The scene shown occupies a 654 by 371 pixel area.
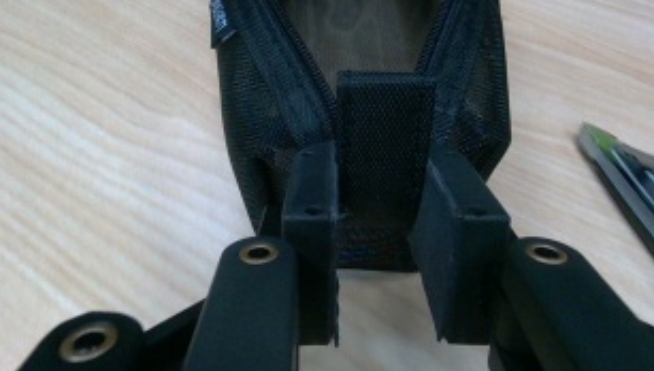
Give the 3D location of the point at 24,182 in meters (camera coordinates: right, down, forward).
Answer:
(-0.112, -0.001, 0.171)

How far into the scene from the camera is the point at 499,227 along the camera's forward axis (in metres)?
0.07

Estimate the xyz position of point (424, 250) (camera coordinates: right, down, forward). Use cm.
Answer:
(1.9, 1.3, 9.2)

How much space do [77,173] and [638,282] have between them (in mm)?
201

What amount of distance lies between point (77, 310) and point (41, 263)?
0.02 meters

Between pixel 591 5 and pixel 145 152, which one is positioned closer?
pixel 145 152

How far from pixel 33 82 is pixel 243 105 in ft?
0.49

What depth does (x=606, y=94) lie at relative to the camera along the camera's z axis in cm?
20.9

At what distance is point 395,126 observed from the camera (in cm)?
8.6

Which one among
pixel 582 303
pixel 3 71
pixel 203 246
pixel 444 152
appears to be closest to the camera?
pixel 582 303

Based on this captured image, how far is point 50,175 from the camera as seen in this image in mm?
173

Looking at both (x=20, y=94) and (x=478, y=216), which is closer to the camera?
(x=478, y=216)

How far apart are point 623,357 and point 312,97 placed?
6.9 cm

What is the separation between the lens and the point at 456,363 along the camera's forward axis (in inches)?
5.35

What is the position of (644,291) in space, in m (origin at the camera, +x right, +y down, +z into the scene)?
(0.103, 0.034, 0.151)

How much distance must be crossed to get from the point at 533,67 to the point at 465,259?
0.18m

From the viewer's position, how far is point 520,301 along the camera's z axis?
0.07 metres

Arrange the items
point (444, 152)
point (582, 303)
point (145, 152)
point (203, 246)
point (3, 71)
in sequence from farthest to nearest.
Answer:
point (3, 71) → point (145, 152) → point (203, 246) → point (444, 152) → point (582, 303)

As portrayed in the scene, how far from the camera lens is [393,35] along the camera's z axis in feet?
0.75

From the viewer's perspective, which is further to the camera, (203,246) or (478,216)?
(203,246)

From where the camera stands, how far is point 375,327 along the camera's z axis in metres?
0.14

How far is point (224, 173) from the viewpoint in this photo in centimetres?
17.6

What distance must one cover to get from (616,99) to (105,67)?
0.772 feet
